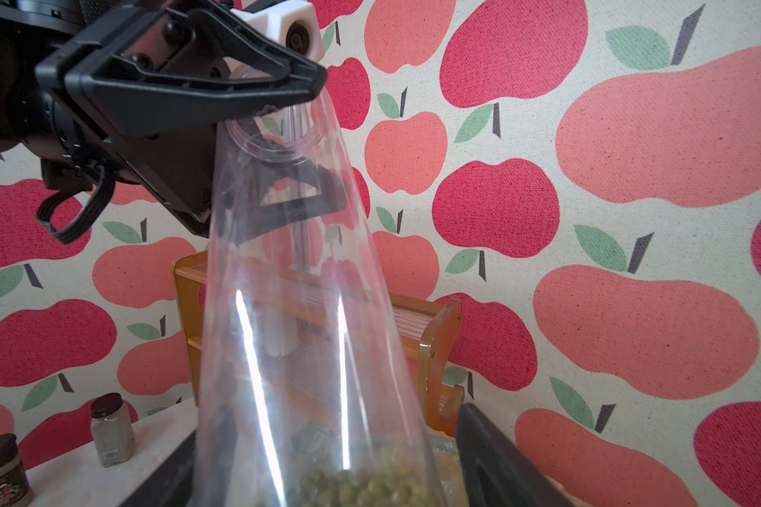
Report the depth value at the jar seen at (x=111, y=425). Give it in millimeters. Approximately 498 mm
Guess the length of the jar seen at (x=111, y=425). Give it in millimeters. Approximately 114 mm
